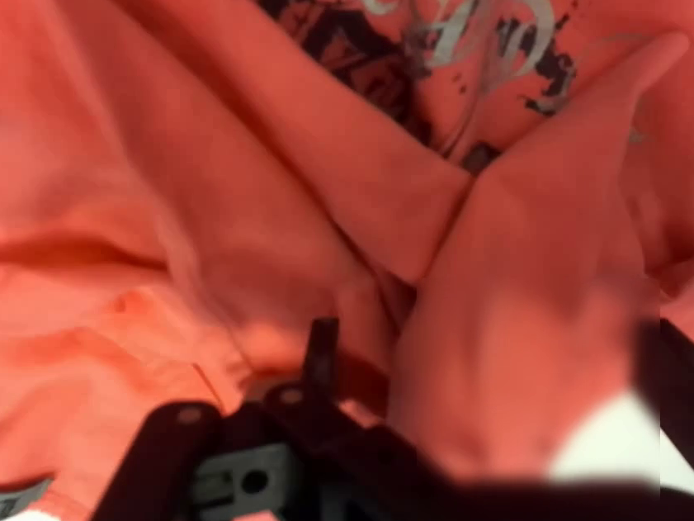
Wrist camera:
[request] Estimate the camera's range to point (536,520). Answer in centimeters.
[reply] 8.5cm
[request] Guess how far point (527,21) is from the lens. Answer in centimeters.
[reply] 13.7cm
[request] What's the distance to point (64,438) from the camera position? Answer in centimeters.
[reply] 19.1cm
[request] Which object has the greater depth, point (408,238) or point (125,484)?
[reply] point (408,238)
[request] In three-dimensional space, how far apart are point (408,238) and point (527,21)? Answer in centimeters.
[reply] 5.6cm
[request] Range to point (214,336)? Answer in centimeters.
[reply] 16.4cm
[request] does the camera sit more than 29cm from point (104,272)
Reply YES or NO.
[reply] NO
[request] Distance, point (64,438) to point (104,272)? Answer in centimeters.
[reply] 6.8cm
